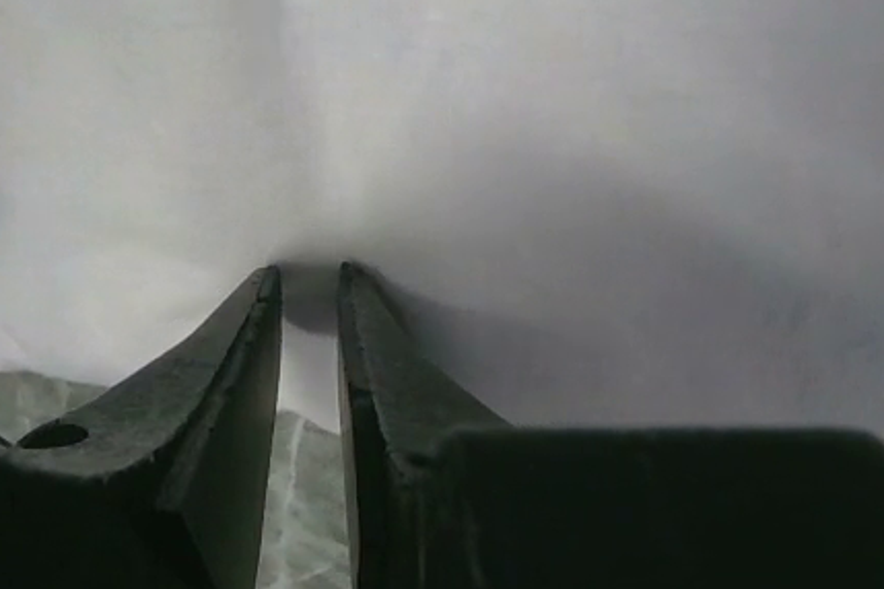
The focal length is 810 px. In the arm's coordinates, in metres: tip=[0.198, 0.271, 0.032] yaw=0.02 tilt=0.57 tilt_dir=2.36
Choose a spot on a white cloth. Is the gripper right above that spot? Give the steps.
White cloth: pixel (551, 9)
Spot straight below the gripper: (336, 255)
Gap right in the picture ≈ 0.035 m
Gap up in the picture ≈ 0.051 m
Picture right, in the arm's axes = (cos(yaw), sin(yaw)) = (cos(0.02), sin(0.02)) = (1.000, 0.020)
Picture up, in the arm's axes = (-sin(yaw), cos(yaw)) = (-0.020, 1.000)
Move = gap right × picture right + gap up × picture up = 0.035 × (1.000, 0.020) + 0.051 × (-0.020, 1.000) = (0.034, 0.052) m
Target = tip + move = (0.198, 0.271) + (0.034, 0.052) = (0.232, 0.323) m
Length of the move = √(0.034² + 0.052²) = 0.062 m
Lined up (within 0.02 m)? 0.062 ≥ 0.02, so no
